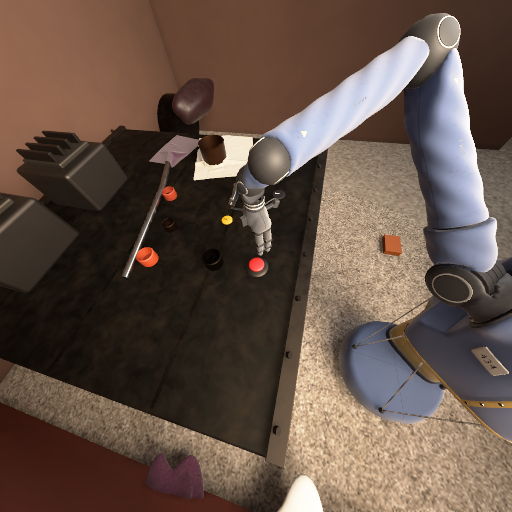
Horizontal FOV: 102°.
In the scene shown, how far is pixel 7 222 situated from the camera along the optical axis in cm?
86.9

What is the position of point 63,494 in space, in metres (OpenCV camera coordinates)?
(-0.779, 0.965, 0.829)

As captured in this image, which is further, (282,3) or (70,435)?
(282,3)

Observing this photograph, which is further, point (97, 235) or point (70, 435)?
point (70, 435)

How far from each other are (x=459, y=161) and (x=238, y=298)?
2.622ft

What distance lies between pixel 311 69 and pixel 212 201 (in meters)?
2.151

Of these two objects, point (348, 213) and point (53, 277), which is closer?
point (53, 277)

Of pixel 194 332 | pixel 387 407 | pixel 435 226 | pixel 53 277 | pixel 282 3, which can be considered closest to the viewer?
pixel 435 226

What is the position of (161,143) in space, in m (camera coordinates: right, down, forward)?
(-0.744, -0.885, 1.613)

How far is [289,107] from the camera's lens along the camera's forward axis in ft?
8.482

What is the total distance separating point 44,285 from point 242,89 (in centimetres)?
283.6

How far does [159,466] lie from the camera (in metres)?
1.063

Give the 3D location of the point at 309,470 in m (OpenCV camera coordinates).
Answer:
(0.299, 1.199, 1.146)

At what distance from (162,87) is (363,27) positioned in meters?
2.200

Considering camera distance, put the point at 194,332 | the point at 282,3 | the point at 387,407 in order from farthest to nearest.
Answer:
the point at 282,3 → the point at 387,407 → the point at 194,332

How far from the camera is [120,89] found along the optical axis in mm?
1976

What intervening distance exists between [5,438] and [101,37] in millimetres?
2876

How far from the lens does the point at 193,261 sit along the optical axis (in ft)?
3.347

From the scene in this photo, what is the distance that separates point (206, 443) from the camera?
4.063ft

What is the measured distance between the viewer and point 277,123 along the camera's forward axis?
2.781 metres

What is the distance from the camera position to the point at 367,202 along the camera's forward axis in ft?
7.025

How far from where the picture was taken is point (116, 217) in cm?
122.2

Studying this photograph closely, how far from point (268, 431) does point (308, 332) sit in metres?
0.929
